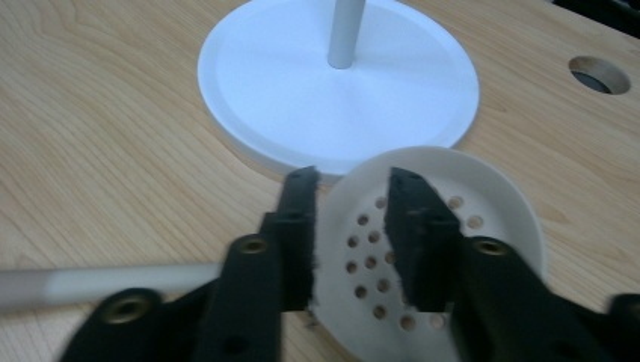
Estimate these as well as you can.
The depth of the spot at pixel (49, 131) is 0.209 m.
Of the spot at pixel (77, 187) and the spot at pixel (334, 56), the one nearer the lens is the spot at pixel (77, 187).
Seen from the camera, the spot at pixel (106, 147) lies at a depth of 0.206 m.
